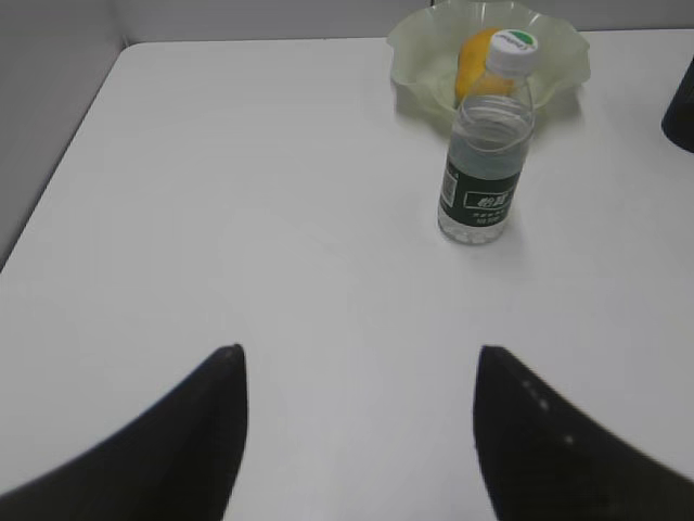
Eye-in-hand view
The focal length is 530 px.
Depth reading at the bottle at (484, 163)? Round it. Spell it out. thirty-eight centimetres
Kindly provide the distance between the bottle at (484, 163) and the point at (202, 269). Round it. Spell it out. twenty-four centimetres
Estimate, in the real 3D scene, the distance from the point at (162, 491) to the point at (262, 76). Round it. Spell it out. sixty-one centimetres
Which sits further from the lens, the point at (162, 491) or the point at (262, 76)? the point at (262, 76)
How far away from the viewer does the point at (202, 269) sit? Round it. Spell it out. forty-four centimetres
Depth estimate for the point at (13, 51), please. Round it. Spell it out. forty-six centimetres
